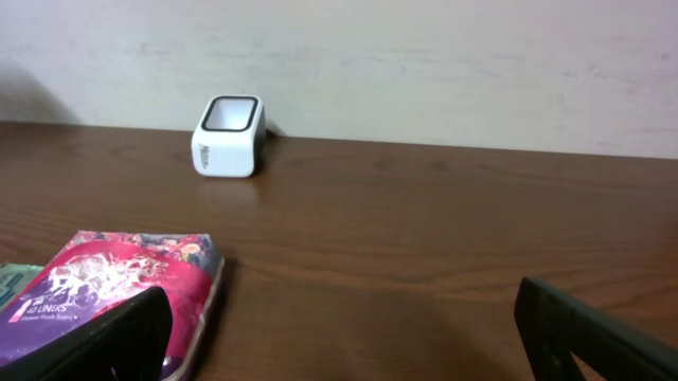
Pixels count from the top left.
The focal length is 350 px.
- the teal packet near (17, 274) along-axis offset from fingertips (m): 0.15
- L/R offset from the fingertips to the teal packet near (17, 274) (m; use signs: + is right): -0.26
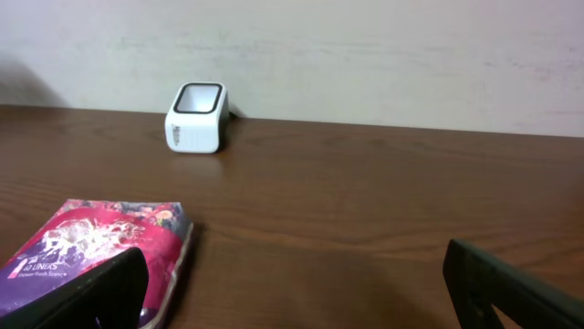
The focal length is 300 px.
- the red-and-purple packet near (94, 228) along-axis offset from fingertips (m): 0.14
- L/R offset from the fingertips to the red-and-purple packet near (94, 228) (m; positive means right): -0.17
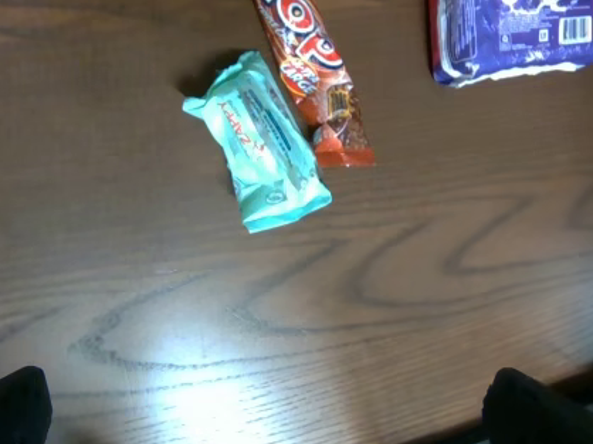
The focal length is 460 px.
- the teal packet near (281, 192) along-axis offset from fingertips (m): 0.22
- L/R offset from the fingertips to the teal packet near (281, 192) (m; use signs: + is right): +0.01
